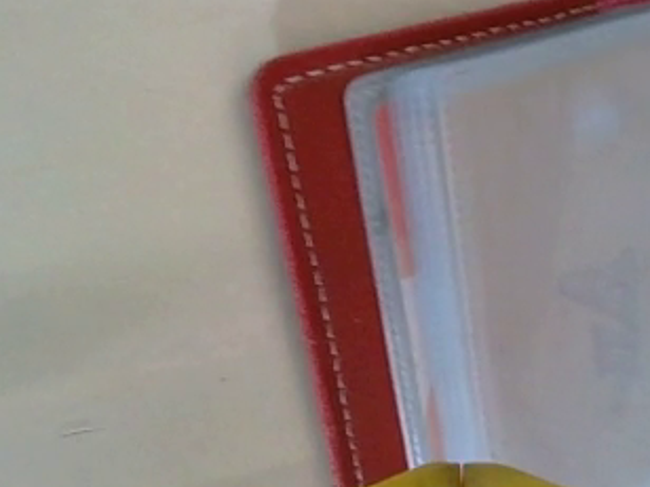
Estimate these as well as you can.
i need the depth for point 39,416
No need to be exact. Approximately 12 centimeters.
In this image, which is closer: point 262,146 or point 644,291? Looks like point 262,146.
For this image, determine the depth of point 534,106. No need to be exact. I'd say 12 centimeters.
